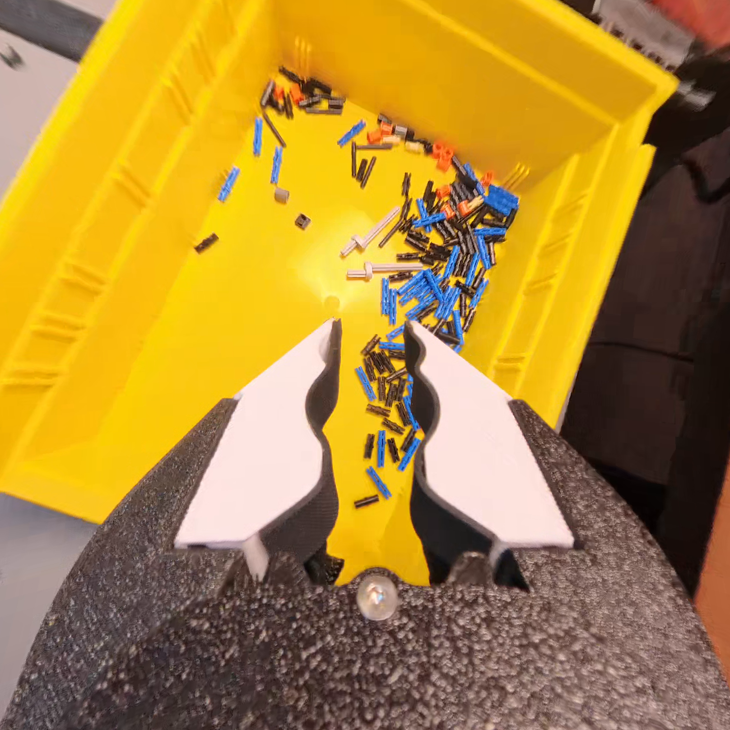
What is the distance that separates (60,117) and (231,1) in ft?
0.347

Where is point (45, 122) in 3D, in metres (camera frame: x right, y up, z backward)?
(-0.188, 0.143, -0.223)

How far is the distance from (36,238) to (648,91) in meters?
0.267

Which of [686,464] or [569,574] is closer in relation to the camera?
[569,574]

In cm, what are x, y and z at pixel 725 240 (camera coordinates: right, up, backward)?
(105.7, 36.1, -102.7)

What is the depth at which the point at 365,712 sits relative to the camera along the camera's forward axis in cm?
4.2

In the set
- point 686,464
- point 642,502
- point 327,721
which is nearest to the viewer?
point 327,721

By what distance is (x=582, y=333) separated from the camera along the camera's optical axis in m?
0.155

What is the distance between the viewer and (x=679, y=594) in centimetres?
5.4

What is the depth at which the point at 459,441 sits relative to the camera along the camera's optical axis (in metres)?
0.082

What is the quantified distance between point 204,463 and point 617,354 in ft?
3.800

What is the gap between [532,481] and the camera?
0.073 metres

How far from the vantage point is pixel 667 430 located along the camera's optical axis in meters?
0.979

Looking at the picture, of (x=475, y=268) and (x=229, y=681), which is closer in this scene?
(x=229, y=681)

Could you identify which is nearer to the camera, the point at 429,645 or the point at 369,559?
the point at 429,645

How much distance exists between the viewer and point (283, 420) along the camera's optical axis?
8.9 cm

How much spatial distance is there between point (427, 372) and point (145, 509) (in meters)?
0.074

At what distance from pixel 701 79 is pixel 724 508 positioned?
0.198m

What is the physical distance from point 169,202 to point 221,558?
0.614 ft

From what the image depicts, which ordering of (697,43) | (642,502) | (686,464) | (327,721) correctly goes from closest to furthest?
(327,721) < (697,43) < (686,464) < (642,502)

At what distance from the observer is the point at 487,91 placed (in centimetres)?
19.9

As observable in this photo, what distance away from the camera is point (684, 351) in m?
0.993

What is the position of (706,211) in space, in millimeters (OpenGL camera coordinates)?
(1005, 450, -1031)
